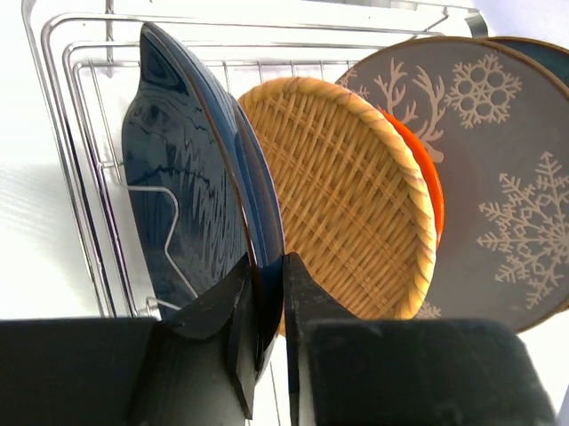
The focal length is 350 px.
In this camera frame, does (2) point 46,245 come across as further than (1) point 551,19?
No

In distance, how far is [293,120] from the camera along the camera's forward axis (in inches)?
7.93

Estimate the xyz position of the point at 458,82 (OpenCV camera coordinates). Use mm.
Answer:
(105, -83, 210)

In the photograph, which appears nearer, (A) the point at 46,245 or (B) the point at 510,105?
(B) the point at 510,105

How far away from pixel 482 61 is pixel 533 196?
8.3 centimetres

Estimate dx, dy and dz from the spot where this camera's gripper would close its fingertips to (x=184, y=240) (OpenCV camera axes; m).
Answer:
(-0.053, -0.004, 0.048)

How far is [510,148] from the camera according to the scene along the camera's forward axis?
0.663ft

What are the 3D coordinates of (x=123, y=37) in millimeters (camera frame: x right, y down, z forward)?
(-113, -125, 237)

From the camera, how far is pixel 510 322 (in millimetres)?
220

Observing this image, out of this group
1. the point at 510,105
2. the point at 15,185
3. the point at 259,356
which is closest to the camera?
the point at 259,356

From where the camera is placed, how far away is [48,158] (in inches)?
8.95

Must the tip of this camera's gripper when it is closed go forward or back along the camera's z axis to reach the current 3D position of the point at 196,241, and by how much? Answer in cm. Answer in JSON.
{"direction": "forward", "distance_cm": 3.8}

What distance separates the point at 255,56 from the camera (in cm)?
29.1

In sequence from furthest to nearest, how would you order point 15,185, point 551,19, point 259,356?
point 551,19 → point 15,185 → point 259,356

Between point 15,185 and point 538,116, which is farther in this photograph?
point 15,185

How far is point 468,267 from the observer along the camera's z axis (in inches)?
9.37

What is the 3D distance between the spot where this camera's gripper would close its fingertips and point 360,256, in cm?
6.9

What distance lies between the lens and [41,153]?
0.739 ft

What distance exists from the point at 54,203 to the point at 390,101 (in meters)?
0.242

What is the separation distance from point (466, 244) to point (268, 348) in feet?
0.579

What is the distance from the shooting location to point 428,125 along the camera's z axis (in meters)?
0.235

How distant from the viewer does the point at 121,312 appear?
0.258m

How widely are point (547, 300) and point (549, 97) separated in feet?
0.378

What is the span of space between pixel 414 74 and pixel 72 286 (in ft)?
0.904

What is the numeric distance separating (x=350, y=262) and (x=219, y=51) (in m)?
0.196

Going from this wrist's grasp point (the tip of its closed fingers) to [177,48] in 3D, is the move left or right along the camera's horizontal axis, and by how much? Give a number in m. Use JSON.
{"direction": "left", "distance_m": 0.033}

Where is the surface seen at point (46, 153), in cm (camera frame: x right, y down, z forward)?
(-15.8, -4.2, 22.7)
